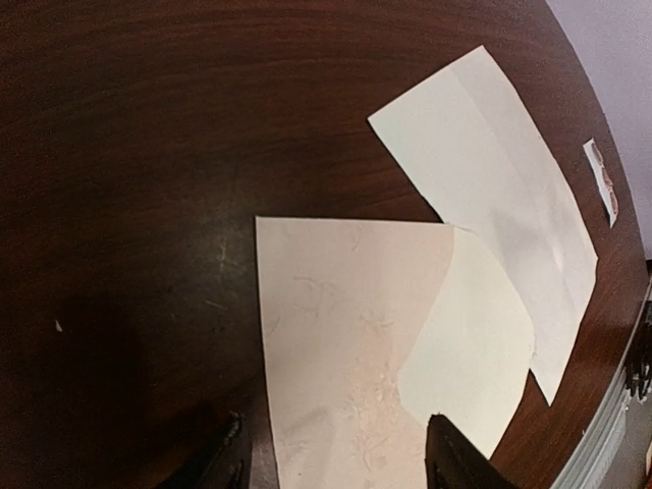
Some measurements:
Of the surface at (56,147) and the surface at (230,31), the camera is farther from the surface at (230,31).
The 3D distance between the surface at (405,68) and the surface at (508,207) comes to 119 mm.
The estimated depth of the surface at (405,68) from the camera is 194 mm.
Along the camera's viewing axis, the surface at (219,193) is 130 mm out.
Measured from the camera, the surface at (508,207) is 222 mm away.
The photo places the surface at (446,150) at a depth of 197 mm.
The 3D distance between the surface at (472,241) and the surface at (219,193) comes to 145 mm.
